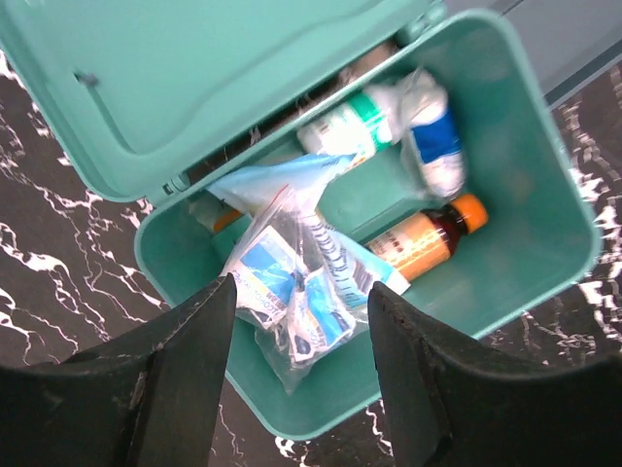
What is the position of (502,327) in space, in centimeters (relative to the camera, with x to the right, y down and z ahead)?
(18.7, 8.6, 35.5)

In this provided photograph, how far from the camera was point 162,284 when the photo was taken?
0.200 m

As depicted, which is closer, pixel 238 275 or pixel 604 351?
pixel 238 275

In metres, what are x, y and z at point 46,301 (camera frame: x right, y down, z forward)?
(-0.219, 0.055, 0.320)

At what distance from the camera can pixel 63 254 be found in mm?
312

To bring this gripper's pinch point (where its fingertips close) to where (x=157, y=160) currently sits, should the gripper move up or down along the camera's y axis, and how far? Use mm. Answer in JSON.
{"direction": "up", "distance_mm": 58}

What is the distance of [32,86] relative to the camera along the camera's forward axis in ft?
0.646

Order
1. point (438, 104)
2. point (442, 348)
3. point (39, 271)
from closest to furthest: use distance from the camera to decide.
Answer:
point (442, 348)
point (438, 104)
point (39, 271)

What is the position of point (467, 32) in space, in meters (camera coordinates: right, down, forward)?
(0.080, -0.099, 0.184)

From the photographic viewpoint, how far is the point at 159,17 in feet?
0.709

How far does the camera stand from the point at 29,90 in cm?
19.4

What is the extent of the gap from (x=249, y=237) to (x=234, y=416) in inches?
8.52

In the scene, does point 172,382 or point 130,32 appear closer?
point 172,382

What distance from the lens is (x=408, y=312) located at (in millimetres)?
104

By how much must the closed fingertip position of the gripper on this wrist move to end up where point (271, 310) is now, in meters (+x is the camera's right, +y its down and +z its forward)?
(-0.018, 0.026, 0.081)

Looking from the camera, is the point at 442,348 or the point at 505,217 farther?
the point at 505,217

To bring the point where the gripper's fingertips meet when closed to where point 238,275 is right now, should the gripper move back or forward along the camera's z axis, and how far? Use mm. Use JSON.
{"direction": "forward", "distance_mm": 81}

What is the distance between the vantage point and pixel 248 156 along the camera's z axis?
18.6 cm

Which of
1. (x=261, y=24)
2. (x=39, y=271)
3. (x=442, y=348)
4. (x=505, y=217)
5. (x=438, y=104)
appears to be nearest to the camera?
(x=442, y=348)

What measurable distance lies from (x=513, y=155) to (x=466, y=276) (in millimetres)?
89

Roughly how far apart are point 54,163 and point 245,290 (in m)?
0.194

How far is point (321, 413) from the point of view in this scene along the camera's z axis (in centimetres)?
23.0

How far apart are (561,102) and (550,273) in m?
0.169

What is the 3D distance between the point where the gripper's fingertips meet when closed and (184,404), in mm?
69

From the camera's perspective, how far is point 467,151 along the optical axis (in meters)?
0.269

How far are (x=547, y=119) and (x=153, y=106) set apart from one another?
8.22 inches

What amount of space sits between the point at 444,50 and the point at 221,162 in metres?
0.135
